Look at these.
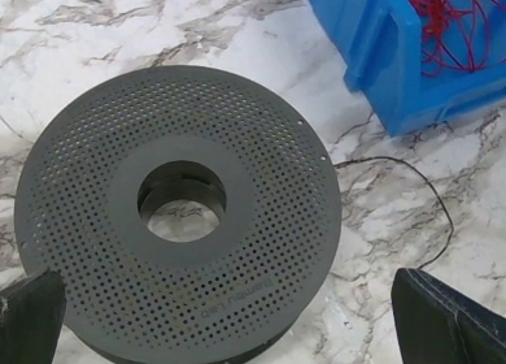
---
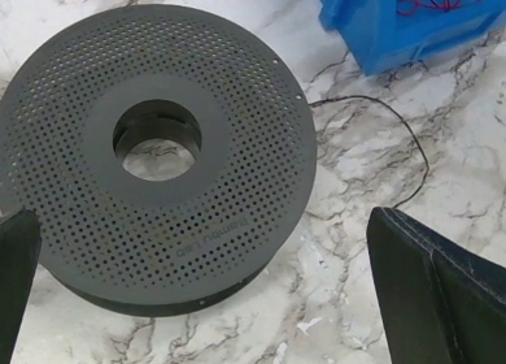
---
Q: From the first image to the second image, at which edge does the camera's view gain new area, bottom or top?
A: bottom
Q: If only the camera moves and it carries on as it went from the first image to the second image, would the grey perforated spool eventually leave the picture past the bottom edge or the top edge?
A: the top edge
